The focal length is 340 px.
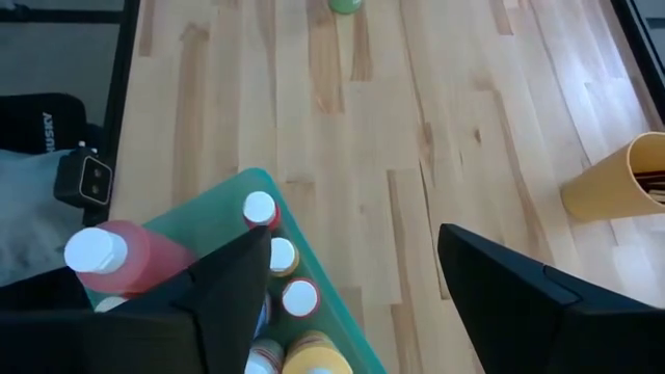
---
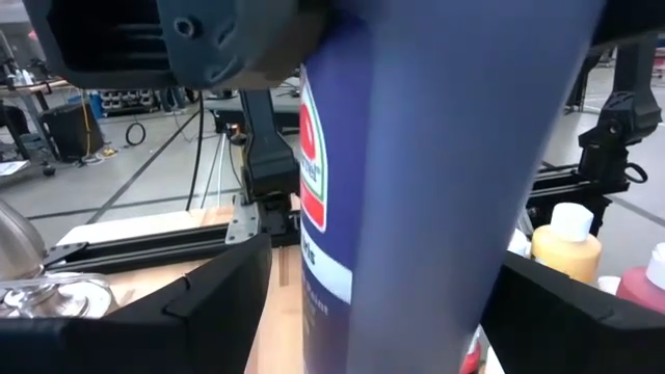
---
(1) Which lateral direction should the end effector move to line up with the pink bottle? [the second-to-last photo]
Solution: Left.
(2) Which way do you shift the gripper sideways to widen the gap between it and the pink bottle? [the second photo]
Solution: Left.
